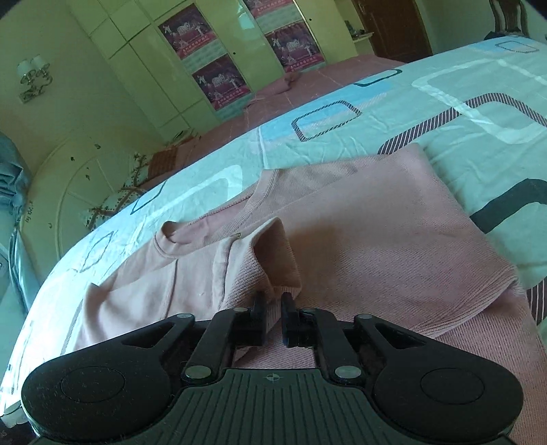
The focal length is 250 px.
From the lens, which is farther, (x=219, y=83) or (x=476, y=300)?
(x=219, y=83)

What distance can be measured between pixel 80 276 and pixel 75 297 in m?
0.072

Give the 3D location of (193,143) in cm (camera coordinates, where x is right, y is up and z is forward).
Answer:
(-60.8, 72.0, 182.5)

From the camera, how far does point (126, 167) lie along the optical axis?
1606 millimetres

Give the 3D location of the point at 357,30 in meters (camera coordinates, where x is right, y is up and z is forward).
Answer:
(0.909, 2.192, 1.961)

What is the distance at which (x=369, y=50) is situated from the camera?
6.754 feet

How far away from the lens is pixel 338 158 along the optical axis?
0.288 metres

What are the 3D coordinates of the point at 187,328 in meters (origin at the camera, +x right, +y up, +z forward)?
(-0.030, -0.032, 0.082)

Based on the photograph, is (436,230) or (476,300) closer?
(476,300)

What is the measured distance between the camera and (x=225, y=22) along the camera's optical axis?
1.621 meters

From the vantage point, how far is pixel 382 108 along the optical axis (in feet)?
1.046

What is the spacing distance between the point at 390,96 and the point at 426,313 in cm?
35.2

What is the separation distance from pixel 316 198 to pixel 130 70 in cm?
257.5

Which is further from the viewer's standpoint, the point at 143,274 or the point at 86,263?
the point at 86,263

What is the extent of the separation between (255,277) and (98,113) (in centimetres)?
210.6

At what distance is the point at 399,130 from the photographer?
26.8 centimetres

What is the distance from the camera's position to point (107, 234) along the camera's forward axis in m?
0.541

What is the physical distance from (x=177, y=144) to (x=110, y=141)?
715mm

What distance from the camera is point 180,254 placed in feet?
0.987

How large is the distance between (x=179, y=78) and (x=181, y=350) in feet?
8.291

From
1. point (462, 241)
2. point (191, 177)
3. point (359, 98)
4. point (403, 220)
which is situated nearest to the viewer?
point (462, 241)

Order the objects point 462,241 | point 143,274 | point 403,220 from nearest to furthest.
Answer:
1. point 462,241
2. point 403,220
3. point 143,274

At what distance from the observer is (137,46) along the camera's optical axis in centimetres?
162.6
